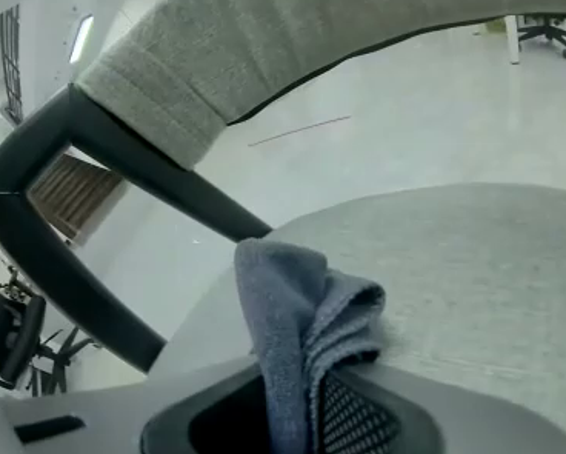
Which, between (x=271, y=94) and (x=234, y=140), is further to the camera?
(x=234, y=140)

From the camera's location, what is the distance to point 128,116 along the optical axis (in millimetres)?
145

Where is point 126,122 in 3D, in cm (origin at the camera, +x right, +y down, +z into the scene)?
(-11.5, -7.7, 14.6)

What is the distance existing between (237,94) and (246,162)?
1461 mm

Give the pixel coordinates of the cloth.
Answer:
(300,347)

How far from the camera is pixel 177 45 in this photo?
0.14 m

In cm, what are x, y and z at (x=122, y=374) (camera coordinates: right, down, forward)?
(-77.8, 68.5, 85.7)

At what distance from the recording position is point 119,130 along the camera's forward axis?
0.482 ft

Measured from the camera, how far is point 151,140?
161mm

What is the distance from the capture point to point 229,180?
1.52m

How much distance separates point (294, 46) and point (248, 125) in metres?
2.17

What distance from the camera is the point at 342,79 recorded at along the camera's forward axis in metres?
1.85

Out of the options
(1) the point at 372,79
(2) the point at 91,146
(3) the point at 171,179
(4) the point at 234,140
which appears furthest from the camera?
(4) the point at 234,140

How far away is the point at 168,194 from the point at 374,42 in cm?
21.4

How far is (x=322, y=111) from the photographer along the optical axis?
156.1 cm

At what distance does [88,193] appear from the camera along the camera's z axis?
3221 millimetres

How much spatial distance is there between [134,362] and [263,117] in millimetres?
2229

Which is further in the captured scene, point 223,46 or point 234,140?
point 234,140

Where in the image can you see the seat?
[537, 287]
